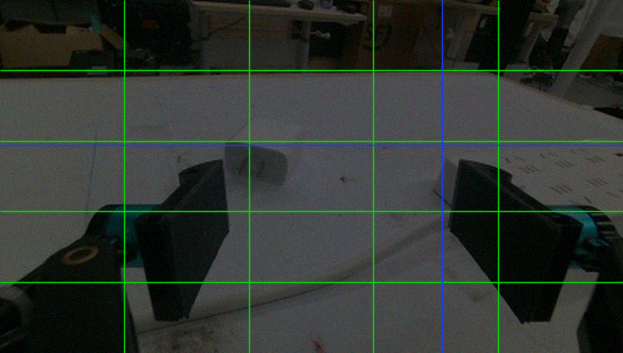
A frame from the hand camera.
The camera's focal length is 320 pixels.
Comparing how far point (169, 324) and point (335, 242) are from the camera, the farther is point (335, 242).
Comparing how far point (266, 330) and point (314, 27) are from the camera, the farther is point (314, 27).
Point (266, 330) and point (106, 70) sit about 1532mm from each other.
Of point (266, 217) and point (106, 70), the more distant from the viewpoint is point (106, 70).
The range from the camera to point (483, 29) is 2583mm.
